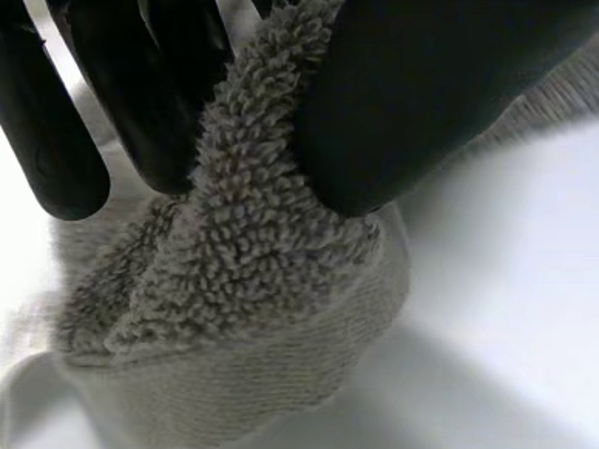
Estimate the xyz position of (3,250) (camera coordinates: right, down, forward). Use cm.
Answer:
(-17.8, 1.6, 35.1)

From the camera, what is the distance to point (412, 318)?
0.918ft

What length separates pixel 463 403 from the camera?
0.251m

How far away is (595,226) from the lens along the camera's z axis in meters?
0.300

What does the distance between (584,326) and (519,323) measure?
0.025 meters

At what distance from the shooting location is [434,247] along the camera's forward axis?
0.997ft

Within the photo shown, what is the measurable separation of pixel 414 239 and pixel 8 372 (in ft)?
0.694

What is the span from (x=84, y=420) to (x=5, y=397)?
0.150 feet

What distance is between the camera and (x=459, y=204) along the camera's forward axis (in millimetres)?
321

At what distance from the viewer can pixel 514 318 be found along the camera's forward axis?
0.897 feet

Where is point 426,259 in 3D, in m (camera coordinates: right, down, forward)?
(0.061, 0.017, 0.300)

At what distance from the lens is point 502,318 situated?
0.899 ft

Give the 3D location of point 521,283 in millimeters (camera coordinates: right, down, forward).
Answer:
(99, 26, 284)

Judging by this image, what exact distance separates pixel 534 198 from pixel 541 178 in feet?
0.051

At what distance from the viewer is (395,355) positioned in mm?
269

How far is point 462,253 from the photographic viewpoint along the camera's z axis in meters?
0.300

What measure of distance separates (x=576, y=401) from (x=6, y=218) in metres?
0.327

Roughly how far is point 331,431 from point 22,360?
0.157 metres
